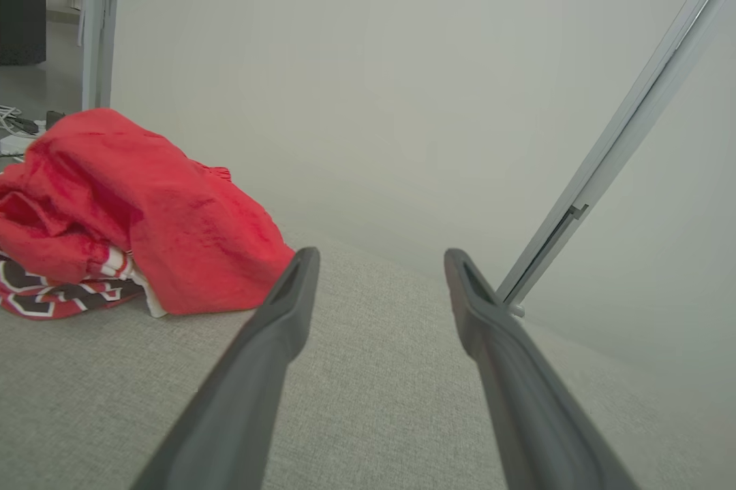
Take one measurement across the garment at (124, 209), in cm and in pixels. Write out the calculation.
Real size ≈ 13.7 cm
Edge pixels: (122, 115), (127, 300)
Size in the image = √((127 - 122)² + (300 - 115)²) = 185 px
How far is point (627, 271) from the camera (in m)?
0.696
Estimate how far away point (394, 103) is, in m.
0.638
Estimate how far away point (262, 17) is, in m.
0.610
